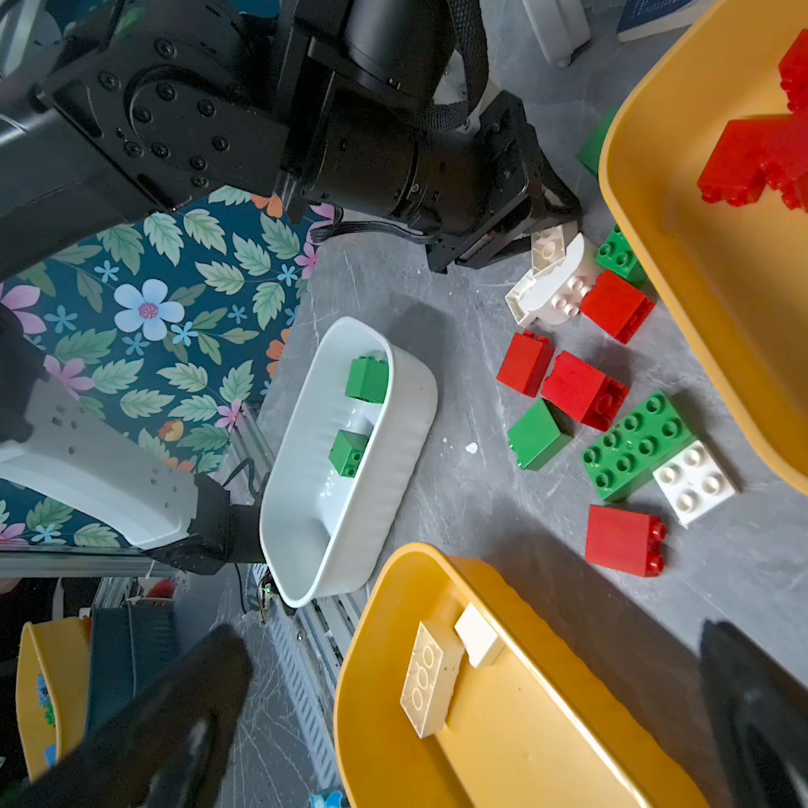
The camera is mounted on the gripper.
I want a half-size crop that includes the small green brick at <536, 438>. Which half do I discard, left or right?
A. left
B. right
A. left

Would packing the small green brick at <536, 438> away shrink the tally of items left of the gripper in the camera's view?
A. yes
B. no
B. no

